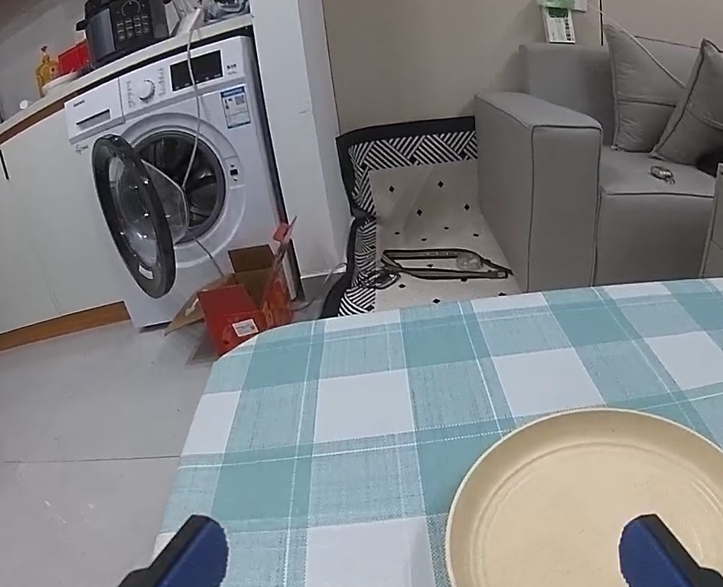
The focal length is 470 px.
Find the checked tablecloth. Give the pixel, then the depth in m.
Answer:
(351, 392), 0.385 m

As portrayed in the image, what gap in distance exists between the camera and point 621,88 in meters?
1.340

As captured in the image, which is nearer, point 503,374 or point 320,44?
point 503,374

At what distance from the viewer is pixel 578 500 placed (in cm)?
24.7

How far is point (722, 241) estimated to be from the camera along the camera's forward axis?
2.687ft

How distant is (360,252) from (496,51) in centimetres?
93.2

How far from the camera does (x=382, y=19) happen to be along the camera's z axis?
1.547 m

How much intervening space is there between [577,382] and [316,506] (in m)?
0.227

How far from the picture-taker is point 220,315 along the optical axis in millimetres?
1166

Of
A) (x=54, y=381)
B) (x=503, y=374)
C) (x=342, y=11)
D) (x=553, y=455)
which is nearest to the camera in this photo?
(x=553, y=455)

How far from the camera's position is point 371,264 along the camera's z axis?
1640 millimetres

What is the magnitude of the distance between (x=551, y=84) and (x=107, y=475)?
182.8 cm

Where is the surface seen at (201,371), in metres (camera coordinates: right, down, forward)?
(-0.453, 0.204, 1.256)

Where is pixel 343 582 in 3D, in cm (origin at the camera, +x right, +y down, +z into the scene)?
(-1.4, 16.4, 23.4)

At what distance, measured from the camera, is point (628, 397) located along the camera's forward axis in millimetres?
320

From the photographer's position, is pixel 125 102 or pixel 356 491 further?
pixel 125 102

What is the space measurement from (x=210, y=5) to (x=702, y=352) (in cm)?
146.3

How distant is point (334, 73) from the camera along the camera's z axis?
166.7cm
